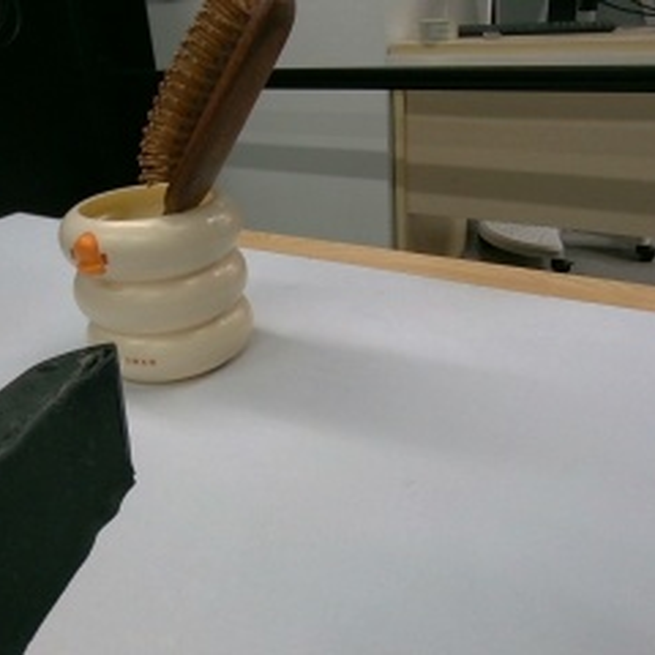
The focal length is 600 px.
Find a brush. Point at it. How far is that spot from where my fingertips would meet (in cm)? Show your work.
Where the fingertips would meet: pixel (397, 361), depth ≈ 11.2 cm
Brush: pixel (214, 83), depth ≈ 28.7 cm
Ahead = object depth - fingertip depth = 28.7 - 11.2 = 17.5 cm
Right of the fingertips ≈ -7.5 cm
Down from the fingertips ≈ -12.5 cm
Total distance = √(ahead² + right² + down²) = √(17.5² + (-7.5)² + (-12.5)²) = 22.8 cm
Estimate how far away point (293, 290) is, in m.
0.464
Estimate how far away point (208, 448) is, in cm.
29.7
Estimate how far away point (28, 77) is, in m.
1.481
